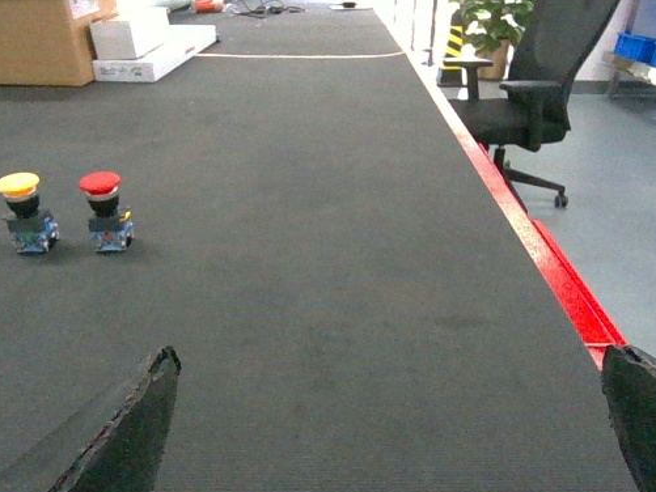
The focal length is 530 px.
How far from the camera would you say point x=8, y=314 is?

46.1 cm

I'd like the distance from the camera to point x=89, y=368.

40.4 cm

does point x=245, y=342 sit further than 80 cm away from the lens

no

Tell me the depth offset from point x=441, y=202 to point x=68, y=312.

-20.4 cm

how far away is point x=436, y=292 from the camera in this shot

49.3 cm

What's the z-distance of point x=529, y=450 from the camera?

34.1 cm

